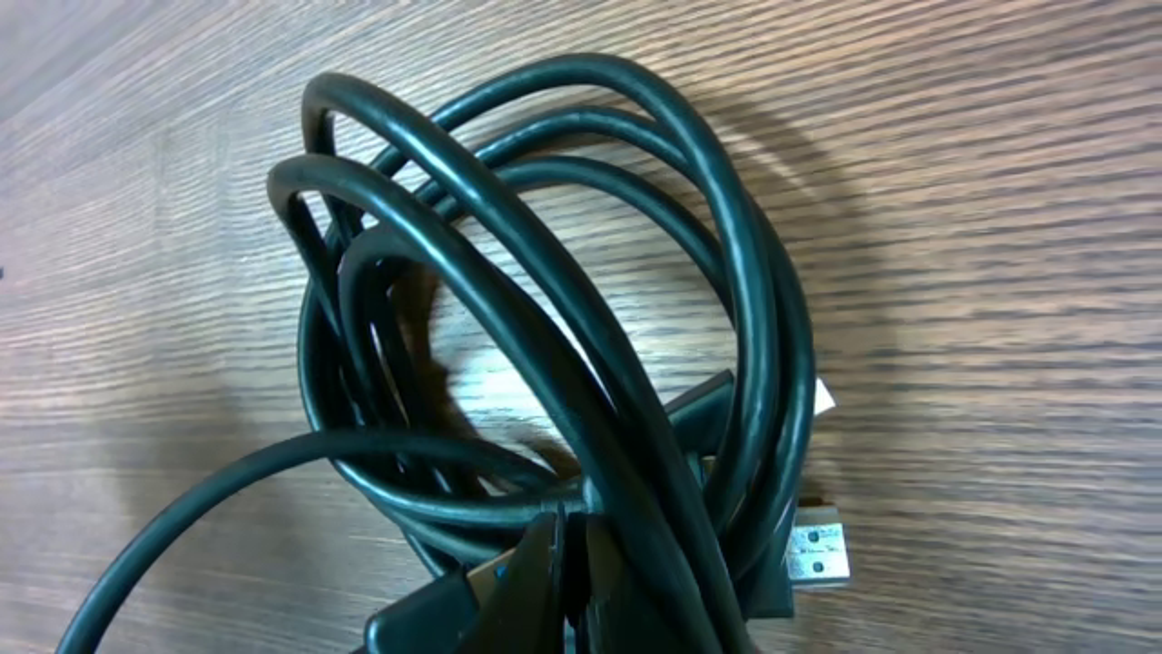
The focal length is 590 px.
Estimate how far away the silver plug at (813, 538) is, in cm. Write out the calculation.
Actual size ≈ 1.3 cm
Opposite edges: (808, 506), (821, 583)
Size in pixels = √((821 − 808)² + (583 − 506)²) = 78 px
Distance from the camera = focal length × actual size / size in pixels = 590 × 1.3 / 78 = 9.8 cm
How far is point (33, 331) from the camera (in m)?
0.241
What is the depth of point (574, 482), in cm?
11.0
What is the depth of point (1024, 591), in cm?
9.0
